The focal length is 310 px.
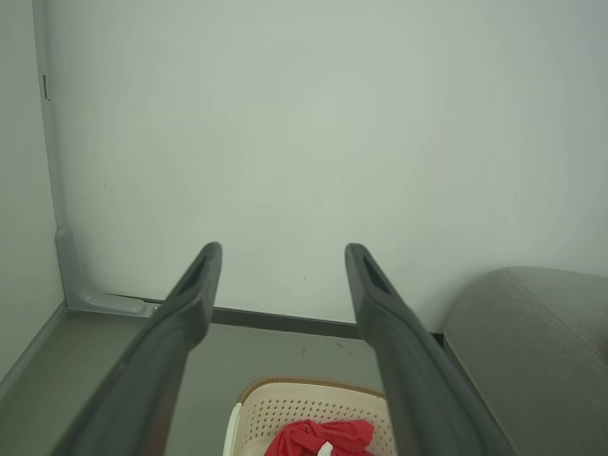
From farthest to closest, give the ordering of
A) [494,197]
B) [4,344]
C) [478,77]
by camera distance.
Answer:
[494,197]
[478,77]
[4,344]

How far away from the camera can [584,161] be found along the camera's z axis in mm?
641

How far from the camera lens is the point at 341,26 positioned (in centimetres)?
49.4

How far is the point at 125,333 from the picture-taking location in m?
0.640

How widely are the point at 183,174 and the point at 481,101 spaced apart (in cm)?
55.9

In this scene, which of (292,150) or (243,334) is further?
(243,334)

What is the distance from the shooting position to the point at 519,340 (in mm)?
564

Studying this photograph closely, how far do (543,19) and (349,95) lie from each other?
0.342m

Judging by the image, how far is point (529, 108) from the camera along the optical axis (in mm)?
585

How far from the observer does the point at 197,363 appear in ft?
2.050

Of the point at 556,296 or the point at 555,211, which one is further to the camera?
the point at 555,211

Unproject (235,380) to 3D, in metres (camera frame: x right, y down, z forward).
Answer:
(-0.144, 0.320, 0.616)

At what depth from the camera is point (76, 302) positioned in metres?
0.596

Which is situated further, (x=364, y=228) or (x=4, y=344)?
(x=364, y=228)

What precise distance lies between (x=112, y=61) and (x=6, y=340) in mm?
479

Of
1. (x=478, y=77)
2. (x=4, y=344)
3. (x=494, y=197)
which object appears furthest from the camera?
(x=494, y=197)

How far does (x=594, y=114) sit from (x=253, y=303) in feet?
2.614

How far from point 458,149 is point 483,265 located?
303 millimetres

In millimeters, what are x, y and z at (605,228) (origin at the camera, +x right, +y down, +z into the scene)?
(697, 0, 719)

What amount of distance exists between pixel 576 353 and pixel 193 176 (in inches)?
28.12

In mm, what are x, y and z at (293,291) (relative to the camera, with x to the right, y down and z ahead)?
(-26, 150, 722)

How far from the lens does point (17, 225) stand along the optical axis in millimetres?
431

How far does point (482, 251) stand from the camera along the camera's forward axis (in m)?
0.720
